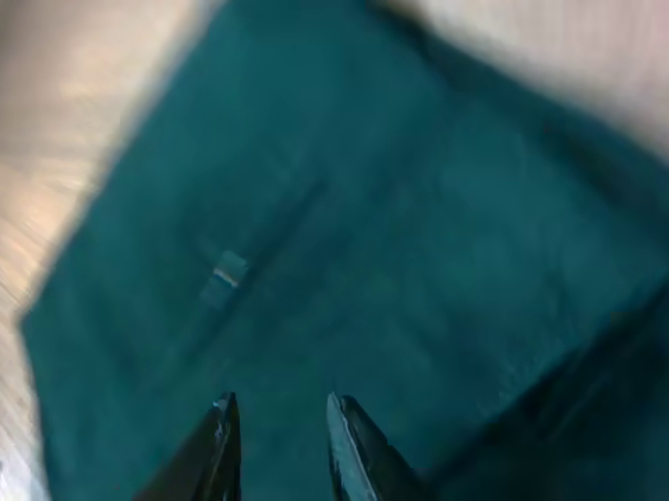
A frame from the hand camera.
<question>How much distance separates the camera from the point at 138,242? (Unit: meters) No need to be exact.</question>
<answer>0.27</answer>
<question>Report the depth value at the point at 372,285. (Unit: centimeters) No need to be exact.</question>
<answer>17</answer>
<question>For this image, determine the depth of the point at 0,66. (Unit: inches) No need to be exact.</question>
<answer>21</answer>
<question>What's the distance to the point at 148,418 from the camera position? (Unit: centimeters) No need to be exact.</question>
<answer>23</answer>
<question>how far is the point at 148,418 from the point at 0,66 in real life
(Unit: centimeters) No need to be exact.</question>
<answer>54</answer>
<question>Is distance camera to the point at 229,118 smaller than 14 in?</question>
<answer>yes</answer>
